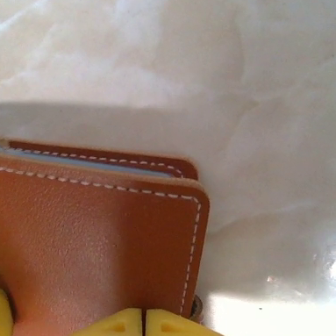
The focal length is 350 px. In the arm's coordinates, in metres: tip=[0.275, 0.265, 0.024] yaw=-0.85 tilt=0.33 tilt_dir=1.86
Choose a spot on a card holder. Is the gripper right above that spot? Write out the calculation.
Card holder: at (82, 244)
Where the gripper would land: (161, 291)
Offset right in the image ≈ -0.018 m
Offset up in the image ≈ 0.022 m
Image right, in the arm's axes = (cos(yaw), sin(yaw)) = (cos(-0.85), sin(-0.85)) = (0.660, -0.751)
Image up, in the arm's axes = (-sin(yaw), cos(yaw)) = (0.751, 0.660)
Move = offset right * image right + offset up * image up = -0.018 * (0.660, -0.751) + 0.022 * (0.751, 0.660) = (0.005, 0.028) m
Goal = tip + move = (0.275, 0.265) + (0.005, 0.028) = (0.280, 0.293) m
Length of the move = sqrt(0.005^2 + 0.028^2) = 0.028 m
Lined up (within 0.02 m)? 0.028 >= 0.02, so no
